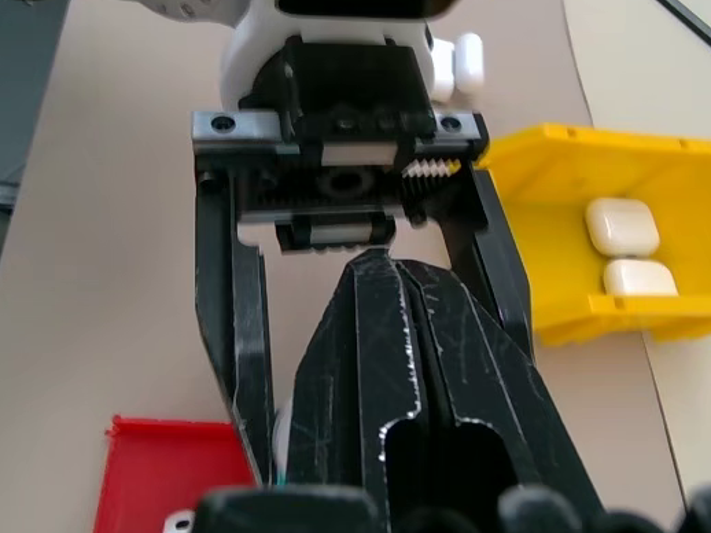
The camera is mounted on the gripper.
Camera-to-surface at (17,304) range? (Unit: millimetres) 265 millimeters
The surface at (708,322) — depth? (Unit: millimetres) 330 millimeters
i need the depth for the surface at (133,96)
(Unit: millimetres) 326 millimeters
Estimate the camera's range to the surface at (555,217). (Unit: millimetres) 372 millimeters
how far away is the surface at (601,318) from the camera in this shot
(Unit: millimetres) 288 millimeters
